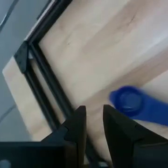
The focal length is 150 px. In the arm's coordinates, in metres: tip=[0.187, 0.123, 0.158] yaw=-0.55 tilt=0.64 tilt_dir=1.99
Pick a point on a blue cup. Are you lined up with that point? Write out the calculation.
Blue cup: at (148, 108)
Spot straight below the gripper: (137, 96)
Error right in the picture ≈ 0.018 m
Error up in the picture ≈ -0.017 m
Picture right, in the arm's axes = (cos(yaw), sin(yaw)) = (cos(-0.55), sin(-0.55)) = (0.853, -0.523)
Picture up, in the arm's axes = (-sin(yaw), cos(yaw)) = (0.523, 0.853)
Move = error right × picture right + error up × picture up = 0.018 × (0.853, -0.523) + (-0.017) × (0.523, 0.853) = (0.006, -0.024) m
New position = tip + move = (0.187, 0.123) + (0.006, -0.024) = (0.193, 0.099) m
Length of the move = √(0.006² + (-0.024)²) = 0.025 m
Lined up (within 0.02 m)? 0.025 ≥ 0.02, so no
